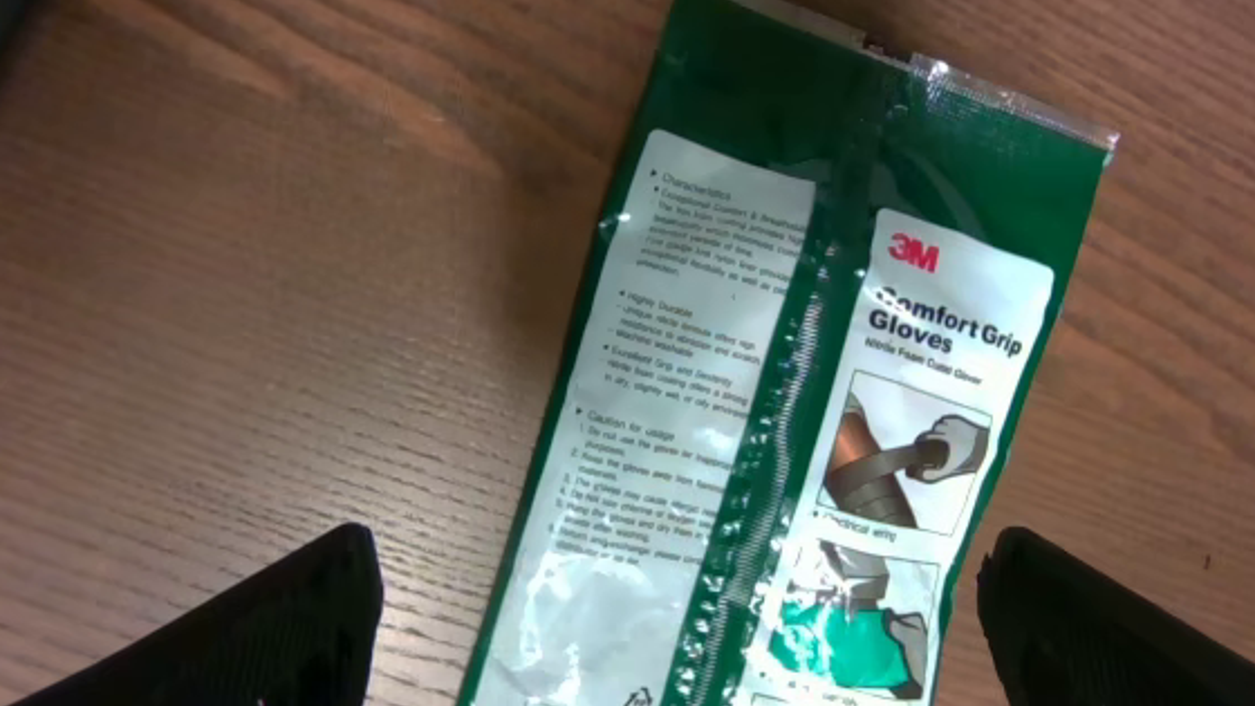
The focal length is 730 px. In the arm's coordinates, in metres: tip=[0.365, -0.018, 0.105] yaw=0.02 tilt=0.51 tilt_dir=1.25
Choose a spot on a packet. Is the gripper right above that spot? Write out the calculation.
Packet: at (852, 196)
Going straight down, the gripper lands at: (602, 443)
Gap right in the picture ≈ 0.070 m
Gap up in the picture ≈ 0.070 m
Picture right, in the arm's axes = (cos(yaw), sin(yaw)) = (cos(0.02), sin(0.02)) = (1.000, 0.020)
Picture up, in the arm's axes = (-sin(yaw), cos(yaw)) = (-0.020, 1.000)
Move = gap right · picture right + gap up · picture up = 0.070 · (1.000, 0.020) + 0.070 · (-0.020, 1.000) = (0.069, 0.071) m
Target = tip + move = (0.365, -0.018) + (0.069, 0.071) = (0.434, 0.053) m
Length of the move = √(0.069² + 0.071²) = 0.099 m
Lined up (within 0.02 m)? 0.099 ≥ 0.02, so no
